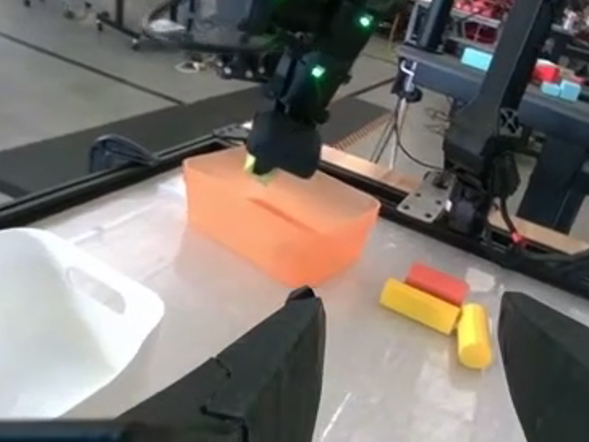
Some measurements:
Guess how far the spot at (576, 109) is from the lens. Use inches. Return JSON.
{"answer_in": 35.4}
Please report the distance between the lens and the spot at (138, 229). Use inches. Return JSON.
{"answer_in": 22.8}
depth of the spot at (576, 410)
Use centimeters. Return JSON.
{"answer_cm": 7.0}
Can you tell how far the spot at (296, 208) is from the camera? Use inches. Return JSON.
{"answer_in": 24.0}
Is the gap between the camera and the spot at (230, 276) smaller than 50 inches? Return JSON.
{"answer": true}
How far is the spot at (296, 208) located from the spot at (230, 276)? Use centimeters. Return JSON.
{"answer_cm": 12.2}
